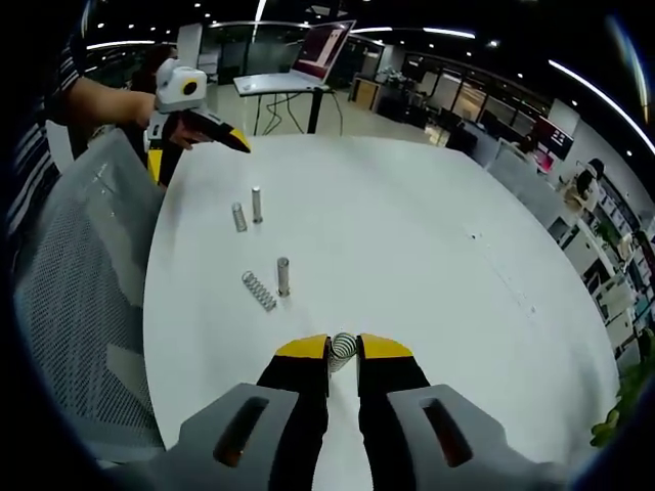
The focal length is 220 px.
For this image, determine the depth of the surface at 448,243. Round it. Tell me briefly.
0.37 metres from the camera.
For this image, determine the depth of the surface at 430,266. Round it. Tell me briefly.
0.32 metres from the camera.
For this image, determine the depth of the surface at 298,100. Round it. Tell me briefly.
3.57 metres from the camera.
